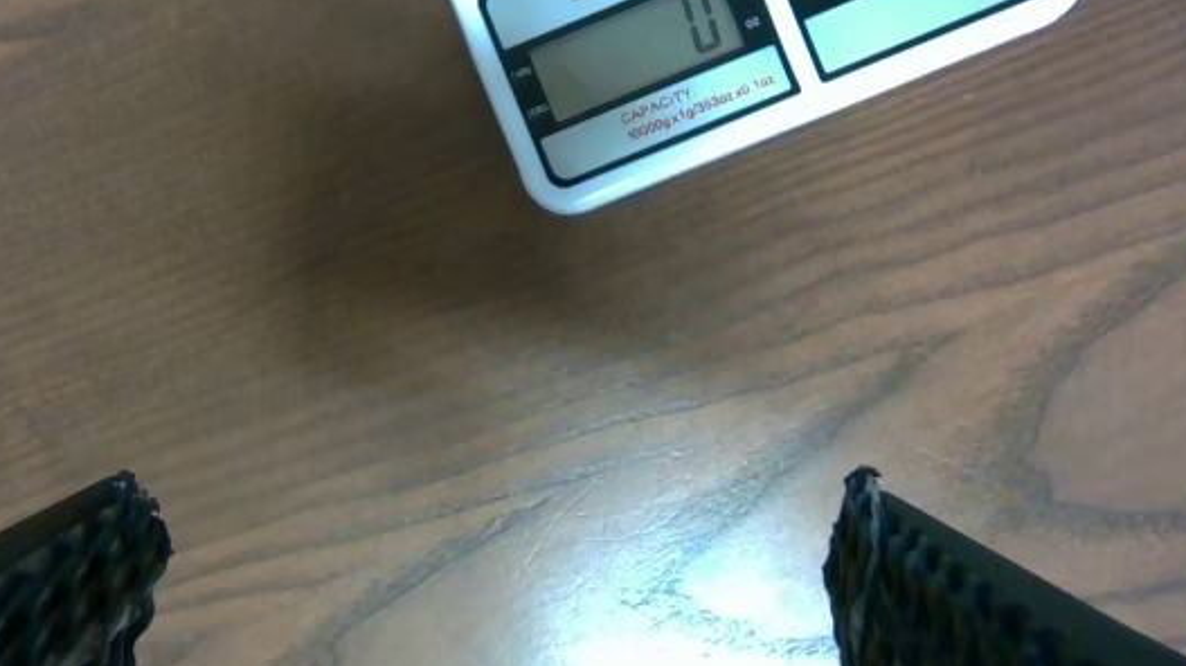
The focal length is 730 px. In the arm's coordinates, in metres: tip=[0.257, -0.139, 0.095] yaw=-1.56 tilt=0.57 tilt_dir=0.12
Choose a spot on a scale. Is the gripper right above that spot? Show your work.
Scale: at (698, 3)
Going straight down, the gripper lands at: (523, 438)
Error right in the picture ≈ 0.044 m
Error up in the picture ≈ 0.112 m
Picture right, in the arm's axes = (cos(yaw), sin(yaw)) = (cos(-1.56), sin(-1.56)) = (0.011, -1.000)
Picture up, in the arm's axes = (-sin(yaw), cos(yaw)) = (1.000, 0.011)
Move = error right × picture right + error up × picture up = 0.044 × (0.011, -1.000) + 0.112 × (1.000, 0.011) = (0.112, -0.043) m
Target = tip + move = (0.257, -0.139) + (0.112, -0.043) = (0.369, -0.182) m
Distance to move = √(0.112² + (-0.043)²) = 0.120 m
Lined up (within 0.02 m)? 0.120 ≥ 0.02, so no
